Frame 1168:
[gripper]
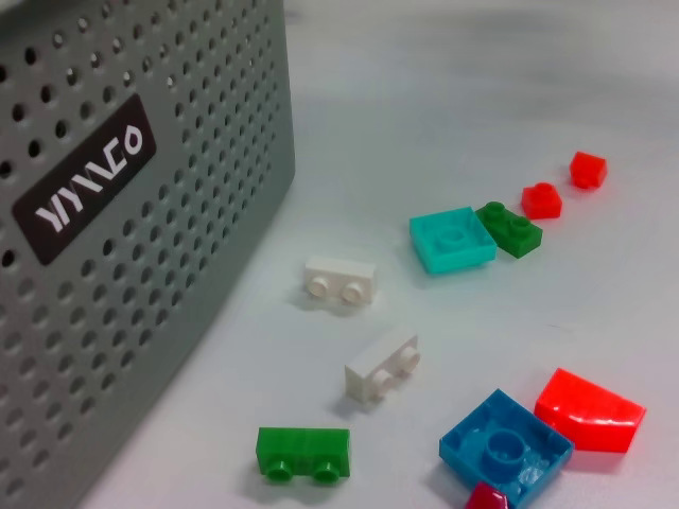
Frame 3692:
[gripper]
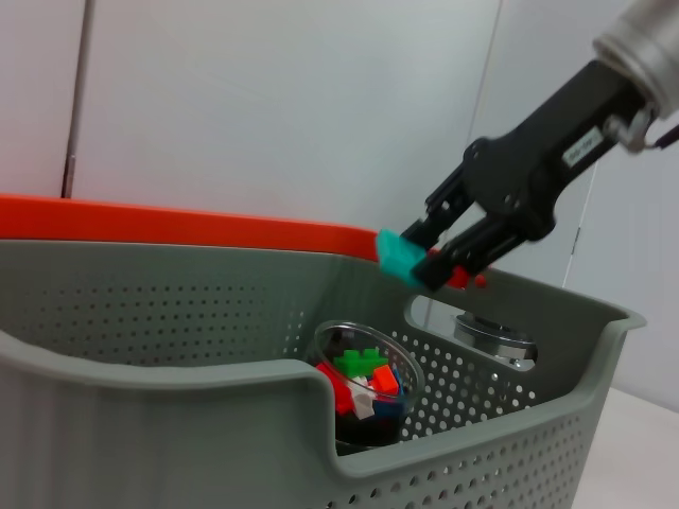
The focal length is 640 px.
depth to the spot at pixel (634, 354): 91.5 cm
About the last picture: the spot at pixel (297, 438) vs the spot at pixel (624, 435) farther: The spot at pixel (624, 435)
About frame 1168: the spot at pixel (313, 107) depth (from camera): 42.7 cm
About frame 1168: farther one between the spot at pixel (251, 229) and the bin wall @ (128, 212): The spot at pixel (251, 229)
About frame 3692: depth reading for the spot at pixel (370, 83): 54.4 cm
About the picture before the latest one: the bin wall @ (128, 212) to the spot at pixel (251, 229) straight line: 9.6 cm
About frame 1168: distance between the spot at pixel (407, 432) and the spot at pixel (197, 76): 14.9 cm
